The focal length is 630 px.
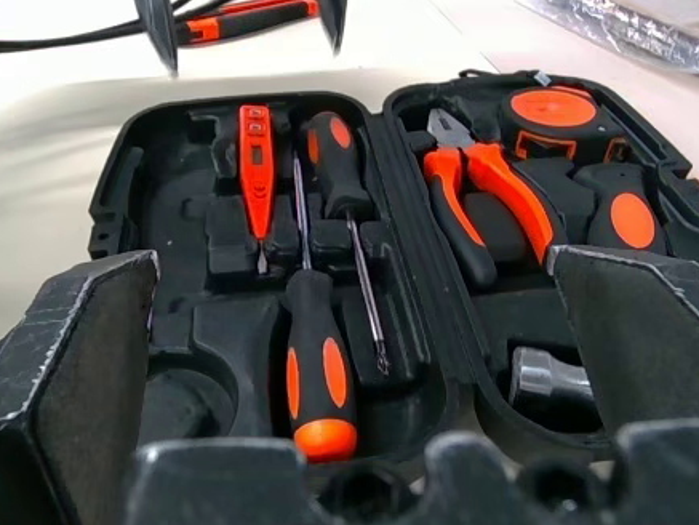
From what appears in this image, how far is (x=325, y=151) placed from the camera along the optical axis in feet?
1.100

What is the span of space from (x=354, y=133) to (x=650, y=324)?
0.978ft

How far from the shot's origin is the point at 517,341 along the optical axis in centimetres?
25.4

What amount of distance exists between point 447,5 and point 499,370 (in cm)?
44.2

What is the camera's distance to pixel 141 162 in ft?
1.100

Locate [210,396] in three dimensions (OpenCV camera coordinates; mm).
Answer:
(-53, 50, 239)

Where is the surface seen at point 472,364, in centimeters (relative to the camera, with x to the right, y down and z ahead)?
(4.5, 3.7, 24.0)

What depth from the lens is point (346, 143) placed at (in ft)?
1.108

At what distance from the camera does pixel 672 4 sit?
1.660 feet

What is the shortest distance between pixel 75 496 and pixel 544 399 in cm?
20.3

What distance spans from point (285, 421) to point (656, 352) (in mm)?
175

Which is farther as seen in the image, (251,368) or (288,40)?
(288,40)

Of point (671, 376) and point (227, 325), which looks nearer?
point (671, 376)

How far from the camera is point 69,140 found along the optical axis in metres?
0.394

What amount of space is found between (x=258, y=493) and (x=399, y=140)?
11.94 inches

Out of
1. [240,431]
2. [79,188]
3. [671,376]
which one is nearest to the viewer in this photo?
[671,376]

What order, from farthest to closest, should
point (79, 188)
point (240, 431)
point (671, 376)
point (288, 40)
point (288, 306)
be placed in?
point (288, 40) → point (79, 188) → point (288, 306) → point (240, 431) → point (671, 376)

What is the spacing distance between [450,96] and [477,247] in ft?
0.484

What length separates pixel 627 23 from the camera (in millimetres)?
496

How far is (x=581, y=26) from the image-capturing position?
524 mm

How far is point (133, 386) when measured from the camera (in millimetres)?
83

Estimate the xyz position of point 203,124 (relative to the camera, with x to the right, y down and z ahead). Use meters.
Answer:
(-0.085, -0.081, 0.366)
